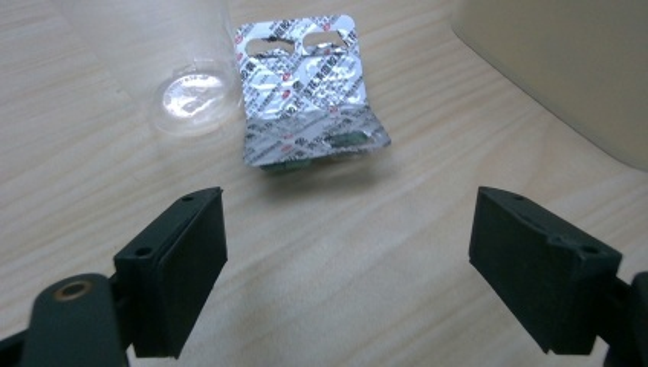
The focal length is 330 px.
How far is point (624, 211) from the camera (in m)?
0.132
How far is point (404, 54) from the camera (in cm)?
18.3
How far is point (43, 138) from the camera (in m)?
0.155
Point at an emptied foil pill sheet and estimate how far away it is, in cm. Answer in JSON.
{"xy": [314, 121], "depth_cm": 14.4}
